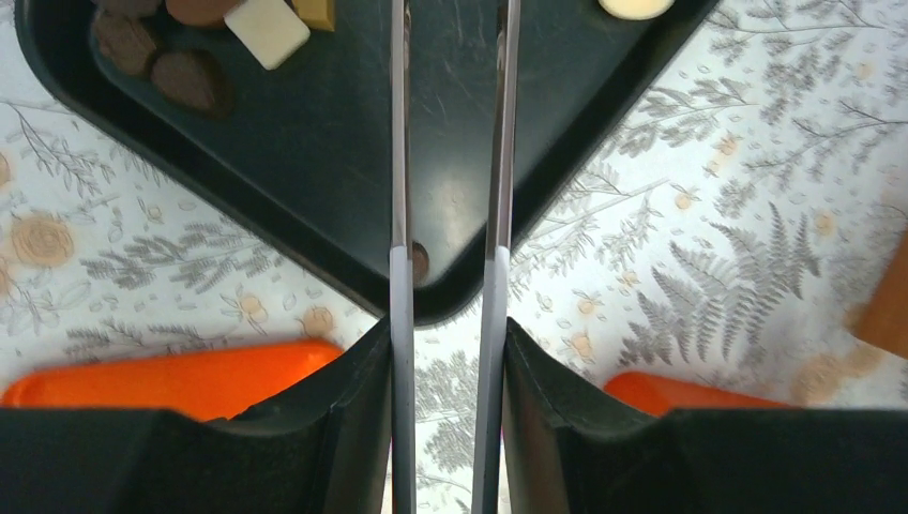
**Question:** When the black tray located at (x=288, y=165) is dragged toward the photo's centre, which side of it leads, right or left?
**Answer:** right

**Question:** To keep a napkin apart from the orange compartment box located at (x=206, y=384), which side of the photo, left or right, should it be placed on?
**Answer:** right

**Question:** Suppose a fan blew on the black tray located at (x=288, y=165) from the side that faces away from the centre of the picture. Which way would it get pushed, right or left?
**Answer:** right

